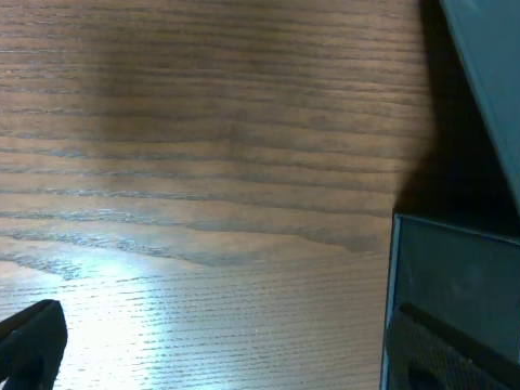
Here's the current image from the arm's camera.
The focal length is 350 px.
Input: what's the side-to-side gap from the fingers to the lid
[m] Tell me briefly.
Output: My estimate is 0.141 meters to the right.
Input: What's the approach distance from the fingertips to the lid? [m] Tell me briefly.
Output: Still 0.120 meters.
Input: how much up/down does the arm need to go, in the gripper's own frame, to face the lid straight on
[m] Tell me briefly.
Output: Shift 0.069 meters up to line up.
